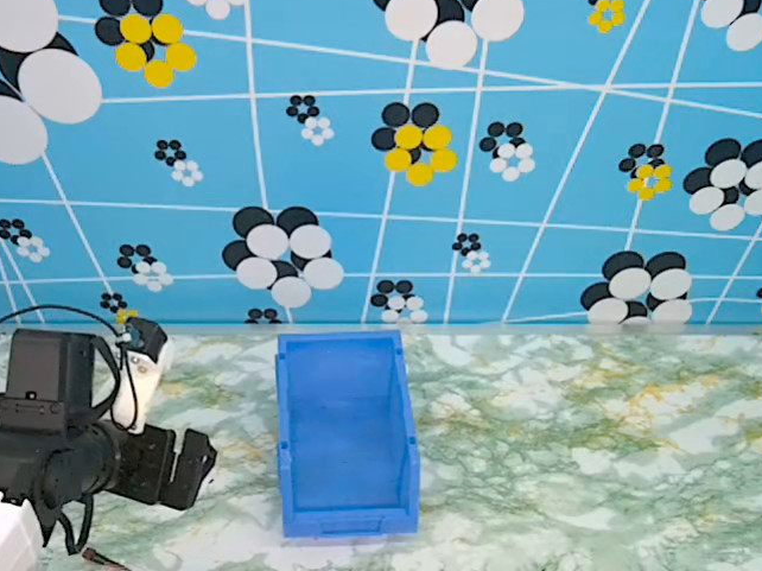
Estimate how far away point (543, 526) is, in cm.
102.6
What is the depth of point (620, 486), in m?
1.062
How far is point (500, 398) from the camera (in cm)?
115.1
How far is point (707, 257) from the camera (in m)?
1.166
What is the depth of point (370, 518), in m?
0.971
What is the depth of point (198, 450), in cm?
73.4
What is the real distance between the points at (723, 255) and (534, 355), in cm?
27.8
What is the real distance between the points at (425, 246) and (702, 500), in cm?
47.2
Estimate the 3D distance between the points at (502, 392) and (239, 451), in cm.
35.7
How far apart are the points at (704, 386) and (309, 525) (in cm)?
57.8
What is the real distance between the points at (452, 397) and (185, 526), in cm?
38.6
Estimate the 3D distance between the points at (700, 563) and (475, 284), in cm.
46.9
